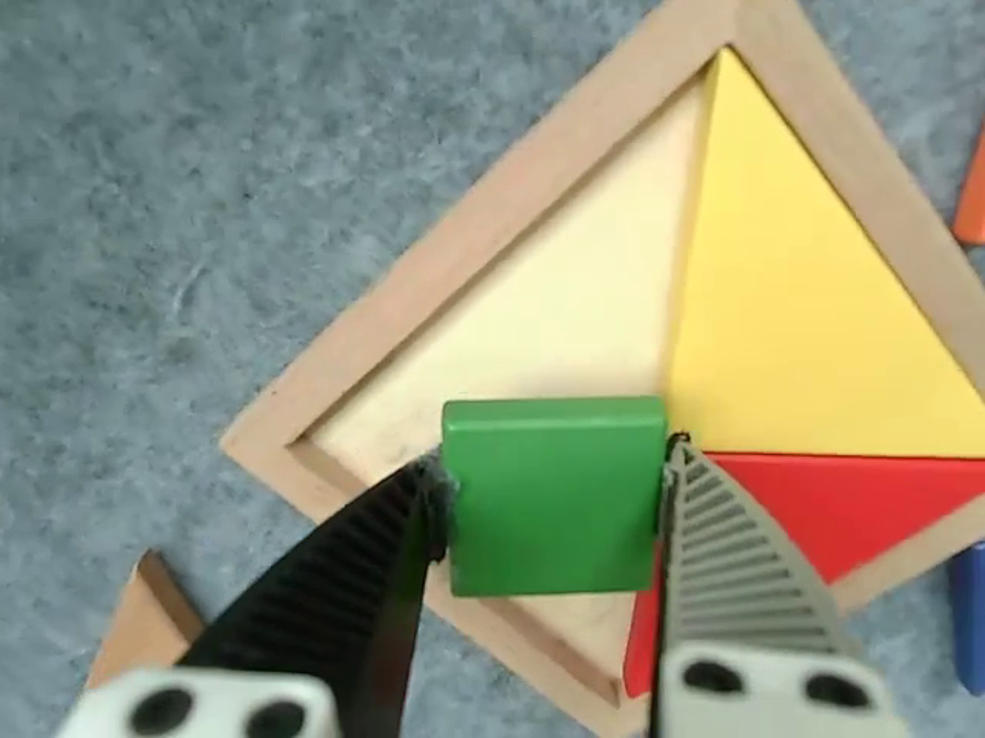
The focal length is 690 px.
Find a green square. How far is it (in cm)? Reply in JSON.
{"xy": [556, 475], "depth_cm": 11.8}
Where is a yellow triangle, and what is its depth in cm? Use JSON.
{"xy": [808, 354], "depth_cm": 12.3}
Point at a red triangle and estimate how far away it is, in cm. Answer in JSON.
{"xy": [847, 508], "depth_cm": 13.6}
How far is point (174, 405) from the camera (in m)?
0.140
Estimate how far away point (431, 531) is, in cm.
12.0
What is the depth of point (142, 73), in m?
0.113
